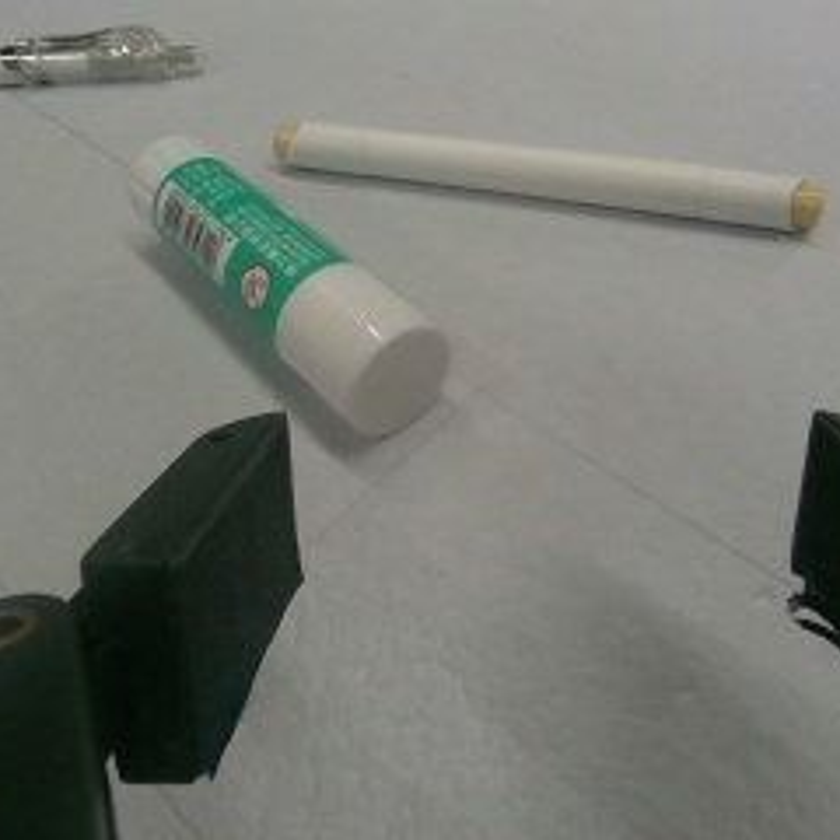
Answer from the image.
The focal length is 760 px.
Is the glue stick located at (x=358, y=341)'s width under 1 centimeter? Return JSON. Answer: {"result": false}
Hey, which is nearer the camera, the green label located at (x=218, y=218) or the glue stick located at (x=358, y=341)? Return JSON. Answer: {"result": "glue stick"}
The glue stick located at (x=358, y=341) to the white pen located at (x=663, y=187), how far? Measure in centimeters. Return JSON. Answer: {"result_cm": 9.4}
